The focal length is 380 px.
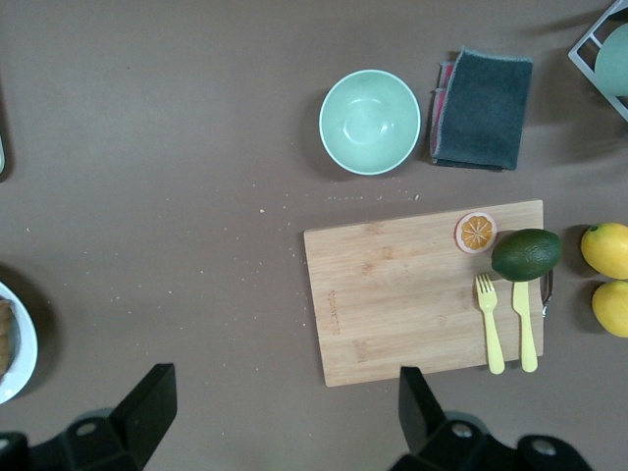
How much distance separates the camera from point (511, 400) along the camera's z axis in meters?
0.59

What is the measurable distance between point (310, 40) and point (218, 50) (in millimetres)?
117

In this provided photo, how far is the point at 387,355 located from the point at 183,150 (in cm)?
40.2

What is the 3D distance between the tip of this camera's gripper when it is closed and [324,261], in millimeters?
359

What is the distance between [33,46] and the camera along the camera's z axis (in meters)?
0.47

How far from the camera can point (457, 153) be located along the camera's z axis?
0.49m

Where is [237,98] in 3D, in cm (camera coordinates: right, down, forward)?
(-10.1, -17.8, 48.6)

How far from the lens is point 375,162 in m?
0.48

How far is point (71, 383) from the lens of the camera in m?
0.56

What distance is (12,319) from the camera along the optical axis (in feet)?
1.67

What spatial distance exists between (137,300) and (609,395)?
732 mm

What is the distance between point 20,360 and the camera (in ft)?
1.71

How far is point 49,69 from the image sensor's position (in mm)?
473

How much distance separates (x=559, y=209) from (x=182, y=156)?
0.52 m

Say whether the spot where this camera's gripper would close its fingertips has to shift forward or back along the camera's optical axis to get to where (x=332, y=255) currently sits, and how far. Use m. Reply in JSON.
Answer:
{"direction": "forward", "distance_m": 0.355}

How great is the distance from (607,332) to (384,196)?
40.4 cm

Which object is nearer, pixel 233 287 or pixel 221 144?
pixel 221 144

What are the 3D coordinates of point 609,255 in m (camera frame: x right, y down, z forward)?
(0.386, 0.024, 0.495)

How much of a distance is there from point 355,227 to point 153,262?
0.933 ft

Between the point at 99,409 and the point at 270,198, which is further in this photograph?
the point at 99,409

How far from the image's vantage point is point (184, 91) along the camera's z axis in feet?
1.58

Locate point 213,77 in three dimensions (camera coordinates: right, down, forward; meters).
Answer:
(-0.131, -0.203, 0.480)

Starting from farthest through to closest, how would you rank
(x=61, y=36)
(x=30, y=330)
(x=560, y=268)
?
1. (x=560, y=268)
2. (x=30, y=330)
3. (x=61, y=36)

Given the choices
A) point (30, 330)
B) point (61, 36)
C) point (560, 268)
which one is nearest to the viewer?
point (61, 36)

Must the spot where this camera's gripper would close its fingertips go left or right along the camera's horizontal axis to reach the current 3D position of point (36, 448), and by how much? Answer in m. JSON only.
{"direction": "left", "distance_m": 0.067}

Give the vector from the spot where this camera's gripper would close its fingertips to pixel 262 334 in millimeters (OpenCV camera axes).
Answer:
(-68, 82, 390)
